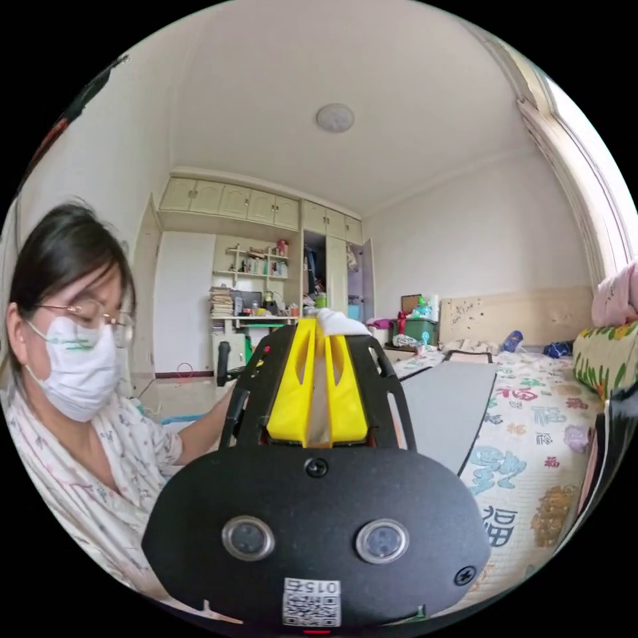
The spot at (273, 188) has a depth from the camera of 3.07 m.
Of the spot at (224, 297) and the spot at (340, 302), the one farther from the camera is the spot at (340, 302).
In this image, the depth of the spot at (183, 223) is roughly 2.71 m.
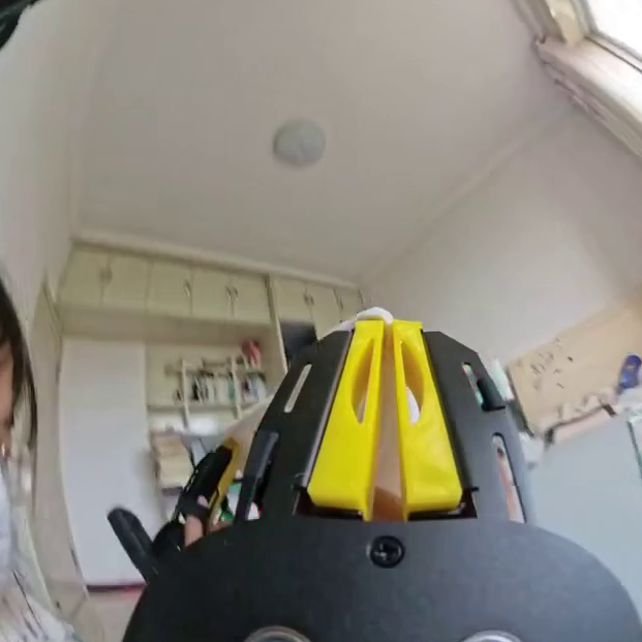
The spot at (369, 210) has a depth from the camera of 3.65 m.
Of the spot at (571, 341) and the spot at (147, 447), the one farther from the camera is the spot at (147, 447).
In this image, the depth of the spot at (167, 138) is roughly 2.43 m.
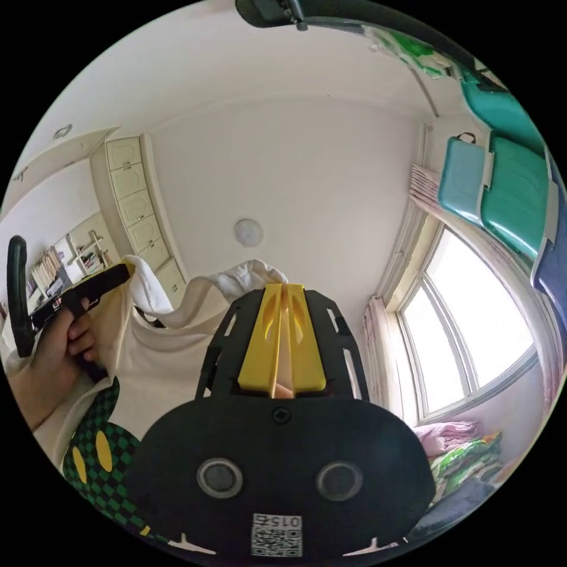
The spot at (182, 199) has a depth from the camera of 2.55 m.
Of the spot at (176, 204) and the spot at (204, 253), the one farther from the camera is the spot at (204, 253).
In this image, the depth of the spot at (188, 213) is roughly 2.74 m.
